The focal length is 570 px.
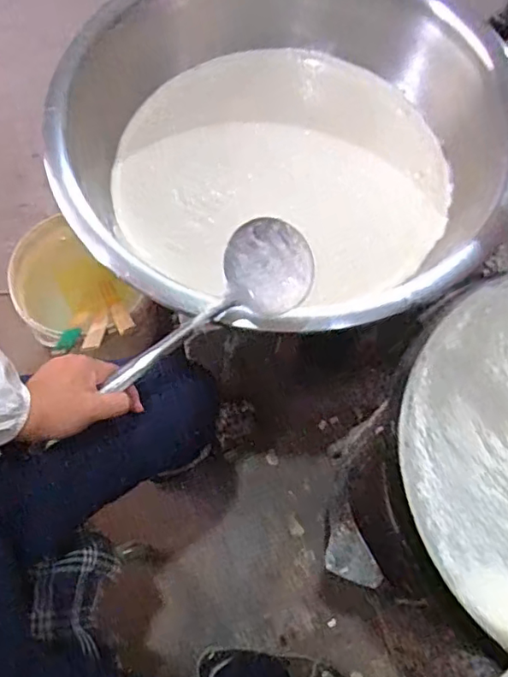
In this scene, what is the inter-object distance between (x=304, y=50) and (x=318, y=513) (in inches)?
33.61

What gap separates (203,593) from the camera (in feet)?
3.54

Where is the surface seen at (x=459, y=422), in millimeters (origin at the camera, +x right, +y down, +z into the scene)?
(182, 76, 515)

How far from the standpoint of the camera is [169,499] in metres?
1.13

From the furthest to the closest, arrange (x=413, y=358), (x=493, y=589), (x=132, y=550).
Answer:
(x=132, y=550) → (x=413, y=358) → (x=493, y=589)

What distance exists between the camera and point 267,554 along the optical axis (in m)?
1.10

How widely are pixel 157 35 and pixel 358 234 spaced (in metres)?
0.46

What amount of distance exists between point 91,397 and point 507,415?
1.242 ft

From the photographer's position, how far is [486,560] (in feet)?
1.52

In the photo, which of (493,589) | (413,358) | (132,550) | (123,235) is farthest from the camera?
(132,550)

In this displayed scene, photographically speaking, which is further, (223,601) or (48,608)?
(223,601)

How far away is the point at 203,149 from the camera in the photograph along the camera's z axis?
915 millimetres

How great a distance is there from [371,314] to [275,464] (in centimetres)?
60.6

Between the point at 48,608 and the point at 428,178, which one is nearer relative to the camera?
the point at 48,608

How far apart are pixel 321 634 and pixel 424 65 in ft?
3.20

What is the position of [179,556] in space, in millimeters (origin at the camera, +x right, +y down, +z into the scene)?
(-149, 433, 1097)

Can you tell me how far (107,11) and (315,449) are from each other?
87.5 centimetres

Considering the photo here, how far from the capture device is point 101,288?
1137 mm

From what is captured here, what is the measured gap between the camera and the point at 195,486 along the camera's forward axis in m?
1.14

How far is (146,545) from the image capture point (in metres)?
1.06

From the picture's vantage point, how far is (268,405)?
47.68 inches

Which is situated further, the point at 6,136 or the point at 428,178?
the point at 6,136

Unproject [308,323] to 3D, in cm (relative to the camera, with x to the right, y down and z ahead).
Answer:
(5.8, -1.5, 63.0)
